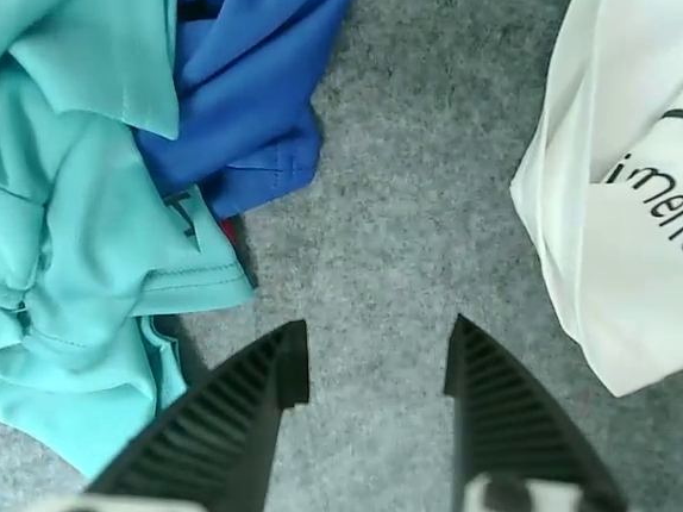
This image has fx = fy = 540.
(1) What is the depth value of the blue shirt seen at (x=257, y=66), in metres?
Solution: 0.176 m
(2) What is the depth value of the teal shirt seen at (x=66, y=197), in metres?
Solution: 0.158 m
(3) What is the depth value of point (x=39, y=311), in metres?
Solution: 0.193 m
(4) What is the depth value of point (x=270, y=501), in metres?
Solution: 0.260 m
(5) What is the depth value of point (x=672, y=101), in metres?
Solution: 0.207 m
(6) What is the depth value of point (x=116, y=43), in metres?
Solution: 0.162 m
